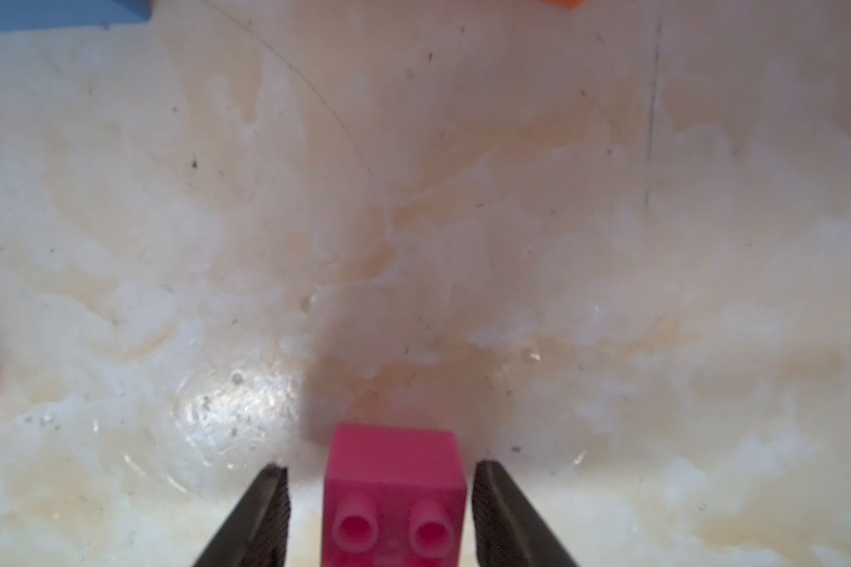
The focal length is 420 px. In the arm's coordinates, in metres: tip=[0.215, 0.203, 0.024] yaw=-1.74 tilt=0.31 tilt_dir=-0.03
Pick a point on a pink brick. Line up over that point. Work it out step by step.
Pink brick: pixel (394, 496)
Where the gripper would land: (378, 499)
Error right in the image ≈ 0.004 m
Error up in the image ≈ 0.002 m
Image right, in the arm's axes = (cos(yaw), sin(yaw)) = (cos(-1.74), sin(-1.74)) = (-0.168, -0.986)
Image up, in the arm's axes = (-sin(yaw), cos(yaw)) = (0.986, -0.168)
Move = error right · image right + error up · image up = 0.004 · (-0.168, -0.986) + 0.002 · (0.986, -0.168) = (0.001, -0.004) m
New position = tip + move = (0.215, 0.203) + (0.001, -0.004) = (0.216, 0.199) m
Distance to move = √(0.001² + (-0.004)²) = 0.004 m
Lined up before moving (within 0.02 m)? 0.004 < 0.02, so yes
